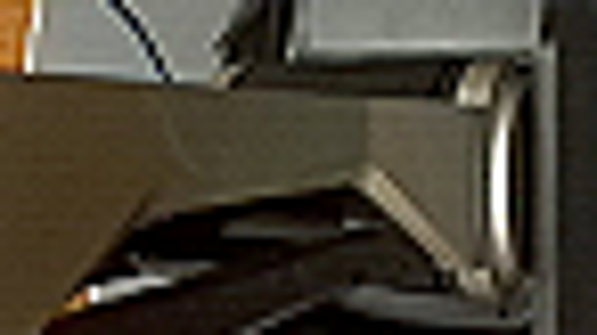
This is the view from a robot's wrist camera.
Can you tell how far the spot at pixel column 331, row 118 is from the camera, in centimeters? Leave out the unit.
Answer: 23.8
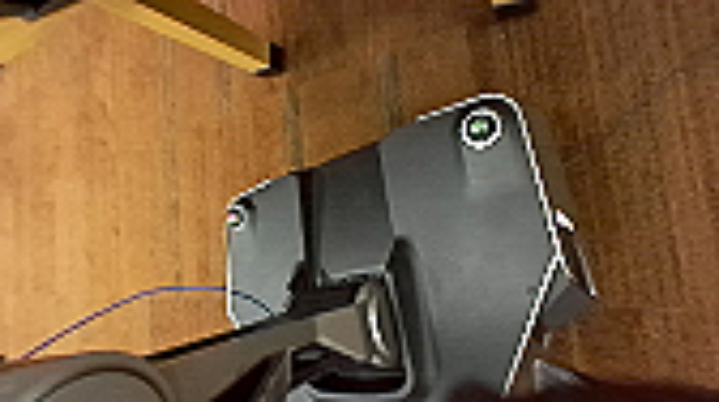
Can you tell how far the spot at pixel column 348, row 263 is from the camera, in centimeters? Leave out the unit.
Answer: 68.4
